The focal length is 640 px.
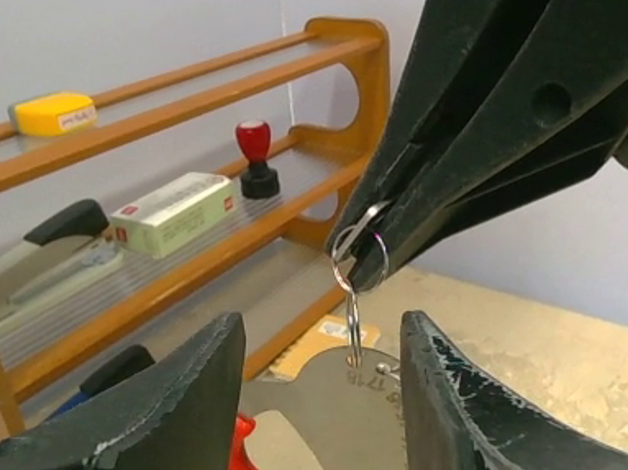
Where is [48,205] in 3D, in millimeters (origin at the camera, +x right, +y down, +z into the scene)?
(-250, -28, 617)

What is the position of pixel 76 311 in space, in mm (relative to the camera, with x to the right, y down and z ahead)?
(-186, 60, 513)

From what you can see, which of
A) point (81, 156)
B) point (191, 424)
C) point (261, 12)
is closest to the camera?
point (191, 424)

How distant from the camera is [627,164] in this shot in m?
0.169

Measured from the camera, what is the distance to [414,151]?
15.0 cm

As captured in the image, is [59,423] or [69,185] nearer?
[59,423]

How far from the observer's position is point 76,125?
456 mm

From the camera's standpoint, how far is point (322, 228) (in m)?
0.861

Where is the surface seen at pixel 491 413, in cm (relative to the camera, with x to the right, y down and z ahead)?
(2.5, 2.5, 9.0)

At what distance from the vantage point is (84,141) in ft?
1.418

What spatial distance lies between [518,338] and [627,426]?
0.149 meters

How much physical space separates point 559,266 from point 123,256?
48.5 cm

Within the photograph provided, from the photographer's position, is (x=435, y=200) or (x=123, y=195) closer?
(x=435, y=200)

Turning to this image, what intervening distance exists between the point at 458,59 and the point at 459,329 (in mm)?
593

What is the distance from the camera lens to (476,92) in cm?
13.7

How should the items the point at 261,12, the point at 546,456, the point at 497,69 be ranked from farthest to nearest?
the point at 261,12
the point at 497,69
the point at 546,456

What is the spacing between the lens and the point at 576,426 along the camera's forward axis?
55.4 centimetres

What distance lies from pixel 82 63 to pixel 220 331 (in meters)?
0.580

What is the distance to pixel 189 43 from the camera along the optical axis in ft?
2.412

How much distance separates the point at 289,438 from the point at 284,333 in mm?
136

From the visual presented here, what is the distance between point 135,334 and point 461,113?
0.642 metres

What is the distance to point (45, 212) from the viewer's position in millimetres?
615

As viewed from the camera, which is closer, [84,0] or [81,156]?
[81,156]
